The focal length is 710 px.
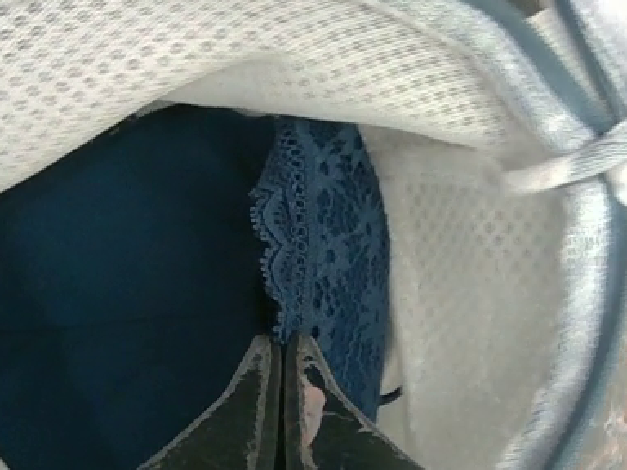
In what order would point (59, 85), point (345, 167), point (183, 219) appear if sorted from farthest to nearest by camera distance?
point (183, 219)
point (345, 167)
point (59, 85)

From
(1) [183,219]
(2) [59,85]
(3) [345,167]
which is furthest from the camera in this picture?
(1) [183,219]

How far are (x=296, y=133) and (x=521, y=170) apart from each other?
0.168ft

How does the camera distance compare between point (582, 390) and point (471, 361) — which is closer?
point (582, 390)

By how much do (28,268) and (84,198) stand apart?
26 mm

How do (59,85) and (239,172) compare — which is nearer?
(59,85)

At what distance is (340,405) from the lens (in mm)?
102

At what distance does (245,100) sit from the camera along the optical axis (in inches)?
6.41

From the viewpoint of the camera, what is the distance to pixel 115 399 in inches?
7.48

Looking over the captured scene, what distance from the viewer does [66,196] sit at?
20.8 cm

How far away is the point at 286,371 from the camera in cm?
12.0

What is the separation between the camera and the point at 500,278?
6.69 inches

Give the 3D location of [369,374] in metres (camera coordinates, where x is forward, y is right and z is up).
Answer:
(0.172, 0.014, -0.034)

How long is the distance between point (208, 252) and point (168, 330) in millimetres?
26

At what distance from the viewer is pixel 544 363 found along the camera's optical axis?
0.157 meters

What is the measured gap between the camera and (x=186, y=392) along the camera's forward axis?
19.2 cm

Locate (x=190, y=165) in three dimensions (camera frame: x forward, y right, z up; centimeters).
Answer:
(21.4, -3.7, 2.1)

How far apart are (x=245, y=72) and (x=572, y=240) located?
0.081 meters

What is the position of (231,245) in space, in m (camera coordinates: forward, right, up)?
(0.208, -0.024, -0.003)

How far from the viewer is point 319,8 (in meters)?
0.150

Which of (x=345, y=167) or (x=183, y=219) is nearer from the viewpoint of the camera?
(x=345, y=167)

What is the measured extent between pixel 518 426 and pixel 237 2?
0.110 meters

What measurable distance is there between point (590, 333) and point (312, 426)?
8.5cm
